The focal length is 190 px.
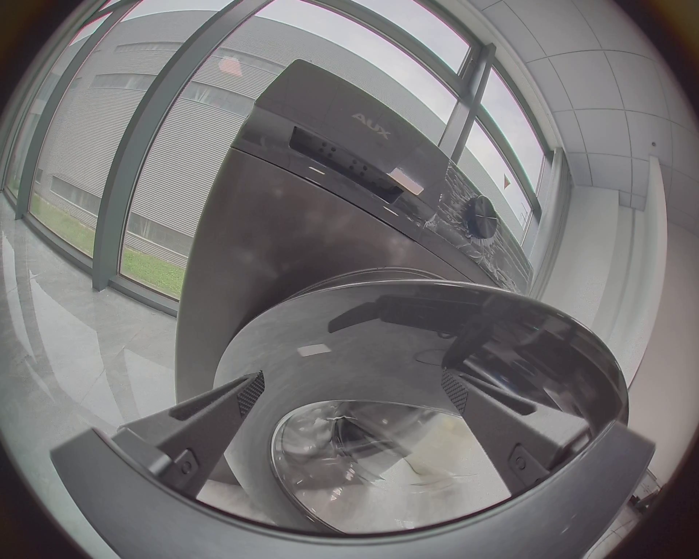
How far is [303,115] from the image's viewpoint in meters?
0.129

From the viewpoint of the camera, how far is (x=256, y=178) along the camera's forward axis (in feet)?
0.472

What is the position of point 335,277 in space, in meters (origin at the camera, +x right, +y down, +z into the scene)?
(-0.014, -0.002, 0.194)

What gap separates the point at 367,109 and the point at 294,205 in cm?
12.3

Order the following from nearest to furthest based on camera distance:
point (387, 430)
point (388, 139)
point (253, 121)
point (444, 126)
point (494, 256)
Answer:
point (253, 121) → point (388, 139) → point (494, 256) → point (387, 430) → point (444, 126)

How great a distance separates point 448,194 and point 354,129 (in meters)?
0.129

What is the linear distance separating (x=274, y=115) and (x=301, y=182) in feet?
0.215

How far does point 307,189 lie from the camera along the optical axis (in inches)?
6.26

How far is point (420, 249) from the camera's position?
21.0cm

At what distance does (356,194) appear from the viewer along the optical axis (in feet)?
0.564

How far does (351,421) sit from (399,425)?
109 mm

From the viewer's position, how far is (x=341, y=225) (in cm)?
17.8

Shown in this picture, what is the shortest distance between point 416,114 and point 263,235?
1.242 m

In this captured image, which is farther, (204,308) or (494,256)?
(494,256)

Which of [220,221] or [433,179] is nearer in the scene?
[220,221]

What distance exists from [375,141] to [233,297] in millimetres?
207

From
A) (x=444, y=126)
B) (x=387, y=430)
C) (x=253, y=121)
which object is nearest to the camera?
(x=253, y=121)

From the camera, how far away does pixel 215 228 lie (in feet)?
0.482

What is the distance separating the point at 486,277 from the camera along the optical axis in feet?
0.846

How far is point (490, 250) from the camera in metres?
0.242

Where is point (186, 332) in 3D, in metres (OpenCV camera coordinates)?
(-0.179, 0.059, 0.164)

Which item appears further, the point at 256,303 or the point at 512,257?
the point at 512,257

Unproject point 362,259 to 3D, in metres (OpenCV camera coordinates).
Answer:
(0.014, -0.020, 0.196)
